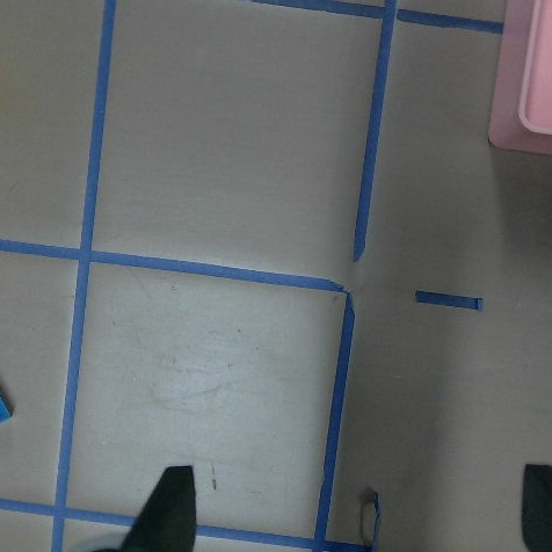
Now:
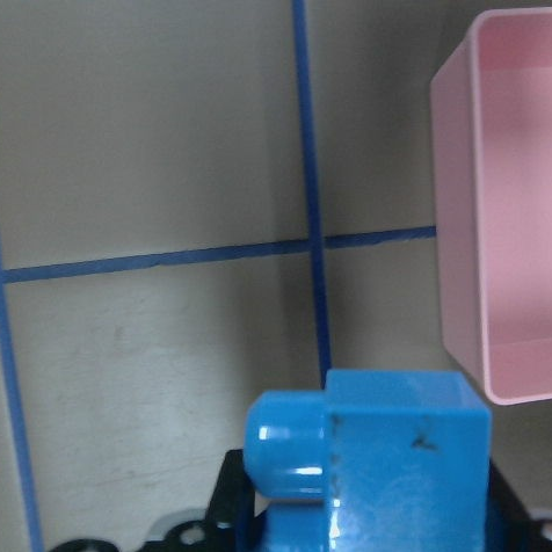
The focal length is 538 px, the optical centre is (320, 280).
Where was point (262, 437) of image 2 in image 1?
moved
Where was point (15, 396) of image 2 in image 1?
[100, 87]
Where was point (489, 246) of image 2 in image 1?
out of view
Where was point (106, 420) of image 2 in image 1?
[169, 129]
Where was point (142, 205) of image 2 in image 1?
out of view
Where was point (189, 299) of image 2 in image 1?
[266, 38]
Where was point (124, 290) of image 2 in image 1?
[213, 16]
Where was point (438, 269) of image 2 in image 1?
[499, 63]
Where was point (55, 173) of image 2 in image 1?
out of view
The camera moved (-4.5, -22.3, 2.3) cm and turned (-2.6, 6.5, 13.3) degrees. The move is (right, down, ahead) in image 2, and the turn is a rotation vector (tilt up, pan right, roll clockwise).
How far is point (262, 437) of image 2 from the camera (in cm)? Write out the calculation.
Match in image 1: it moved, so can't triangulate
Depth ~ 13.3 cm
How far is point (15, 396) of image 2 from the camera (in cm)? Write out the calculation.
Match in image 1: (100, 87)
Lens distortion: small
Corrected for the turn = (100, 87) rotated by (2.6, -6.5, -13.3) degrees = (-24, 114)
Shift in y = 114 - 396 = -282 px
Pixels from centre = 114 - 280 = -166 px
Depth = (focal length * move down - pixels from centre * move ahead) / shift = (538 * (-22.3) - (-166) * 2.3) / (-282) = (-11997.4 - (-381.8)) / (-282) = -11615.6 / (-282) = 41.2 cm
